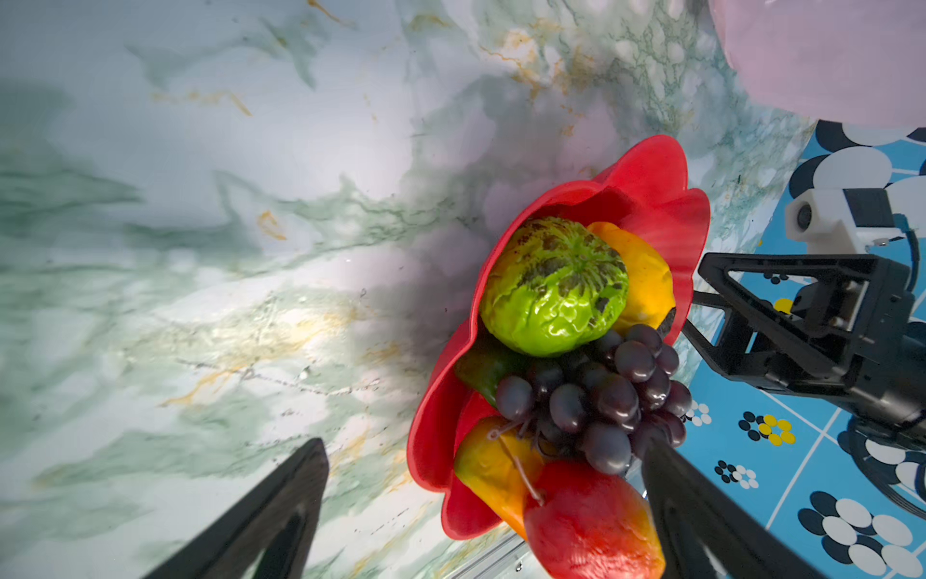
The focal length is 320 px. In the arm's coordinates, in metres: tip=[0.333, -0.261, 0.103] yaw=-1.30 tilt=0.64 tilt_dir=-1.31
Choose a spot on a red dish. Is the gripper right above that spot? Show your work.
Red dish: pixel (654, 212)
Going straight down, the gripper lands at: (369, 309)
Gap right in the image ≈ 0.184 m
Gap up in the image ≈ 0.021 m
Image right, in the arm's axes = (cos(yaw), sin(yaw)) = (cos(-1.30), sin(-1.30)) = (0.267, -0.964)
Image up, in the arm's axes = (-sin(yaw), cos(yaw)) = (0.964, 0.267)
Move = gap right · image right + gap up · image up = 0.184 · (0.267, -0.964) + 0.021 · (0.964, 0.267) = (0.069, -0.172) m
New position = tip + move = (0.333, -0.261) + (0.069, -0.172) = (0.402, -0.433) m
Distance to move = √(0.069² + (-0.172)²) = 0.185 m
Lined up (within 0.02 m)? 0.185 ≥ 0.02, so no
